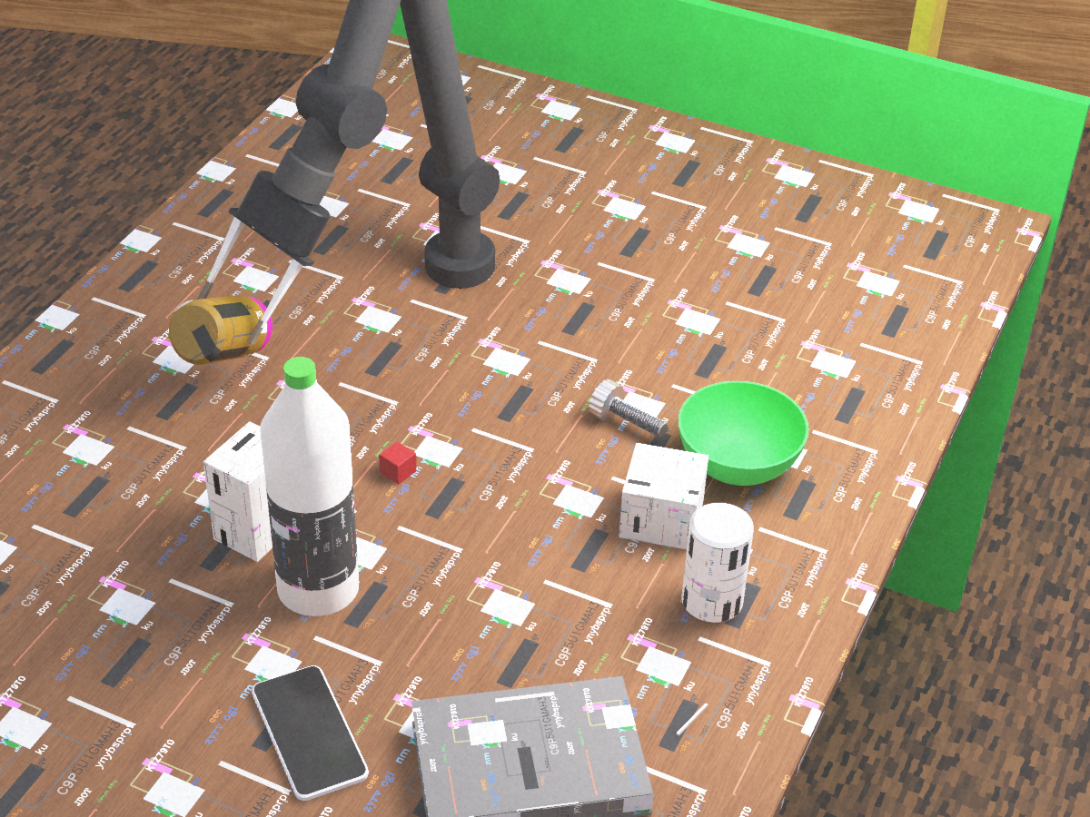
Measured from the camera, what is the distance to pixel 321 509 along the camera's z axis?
6.084 ft

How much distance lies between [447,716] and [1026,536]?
166.8 cm

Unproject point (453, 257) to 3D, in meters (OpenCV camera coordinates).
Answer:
(-0.117, -0.194, 2.365)

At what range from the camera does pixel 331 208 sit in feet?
8.209

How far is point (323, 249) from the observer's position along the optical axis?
2434mm

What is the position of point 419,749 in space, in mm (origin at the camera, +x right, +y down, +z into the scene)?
(-122, 331, 1790)

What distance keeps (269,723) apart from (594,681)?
12.89 inches

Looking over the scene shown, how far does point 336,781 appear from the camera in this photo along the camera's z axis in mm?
1790

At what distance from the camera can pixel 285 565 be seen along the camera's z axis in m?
1.917

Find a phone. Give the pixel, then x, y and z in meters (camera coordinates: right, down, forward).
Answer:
[309,733], at (-0.234, 0.322, 1.832)

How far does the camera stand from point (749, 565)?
2027mm

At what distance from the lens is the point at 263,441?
1818 millimetres

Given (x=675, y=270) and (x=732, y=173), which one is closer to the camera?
(x=675, y=270)

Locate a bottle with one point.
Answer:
(310, 495)

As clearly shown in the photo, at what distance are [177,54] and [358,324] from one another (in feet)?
7.230

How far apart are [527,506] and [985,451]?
102.1 centimetres

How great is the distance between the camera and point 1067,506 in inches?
128.30

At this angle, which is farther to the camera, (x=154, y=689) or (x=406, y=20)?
(x=406, y=20)

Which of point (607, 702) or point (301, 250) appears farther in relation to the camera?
point (301, 250)
